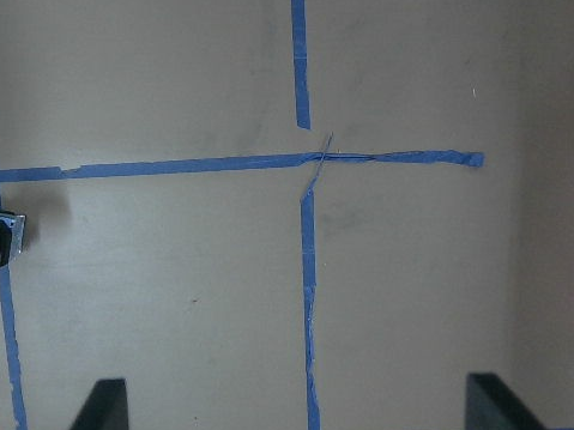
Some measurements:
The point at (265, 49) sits 40.6 centimeters from the camera.
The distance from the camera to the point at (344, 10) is 40.3 centimeters.
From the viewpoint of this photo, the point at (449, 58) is 41.3 centimeters away.
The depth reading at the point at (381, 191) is 43.0 centimeters.
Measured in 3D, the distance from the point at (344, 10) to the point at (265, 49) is 6.4 centimeters.
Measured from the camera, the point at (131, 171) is 41.9 centimeters away.
